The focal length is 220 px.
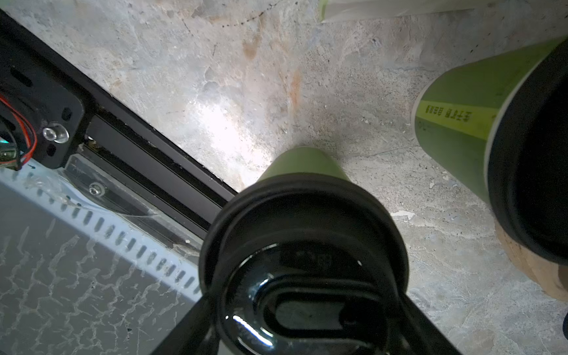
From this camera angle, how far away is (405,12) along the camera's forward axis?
0.469ft

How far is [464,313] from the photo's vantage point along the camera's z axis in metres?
0.231

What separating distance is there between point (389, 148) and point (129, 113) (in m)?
0.216

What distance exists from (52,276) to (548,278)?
43.5cm

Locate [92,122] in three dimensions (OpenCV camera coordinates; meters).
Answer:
(-0.155, -0.042, 0.195)

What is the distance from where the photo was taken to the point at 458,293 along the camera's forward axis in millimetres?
222

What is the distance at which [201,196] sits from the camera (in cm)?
21.0

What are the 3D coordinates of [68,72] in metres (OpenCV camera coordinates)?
(-0.165, -0.076, 0.185)

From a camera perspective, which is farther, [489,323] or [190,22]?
[489,323]

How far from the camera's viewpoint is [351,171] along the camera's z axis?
0.618ft

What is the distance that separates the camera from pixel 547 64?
0.203 feet

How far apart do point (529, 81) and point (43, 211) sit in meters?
0.348

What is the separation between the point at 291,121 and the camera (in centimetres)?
17.9

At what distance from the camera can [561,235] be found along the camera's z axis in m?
0.068

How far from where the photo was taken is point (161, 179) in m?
0.209

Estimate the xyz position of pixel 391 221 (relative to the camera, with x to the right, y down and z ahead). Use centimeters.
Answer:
(4.2, 1.6, 8.3)

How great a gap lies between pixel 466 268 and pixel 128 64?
0.346 m

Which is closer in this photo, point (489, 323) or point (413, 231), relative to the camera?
point (413, 231)

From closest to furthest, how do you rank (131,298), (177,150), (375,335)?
(375,335), (177,150), (131,298)

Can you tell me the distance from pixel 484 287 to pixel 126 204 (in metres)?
0.362

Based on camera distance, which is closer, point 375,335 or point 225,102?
point 375,335

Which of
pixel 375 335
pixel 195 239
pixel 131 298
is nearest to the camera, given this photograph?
pixel 375 335

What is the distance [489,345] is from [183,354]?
0.349 m
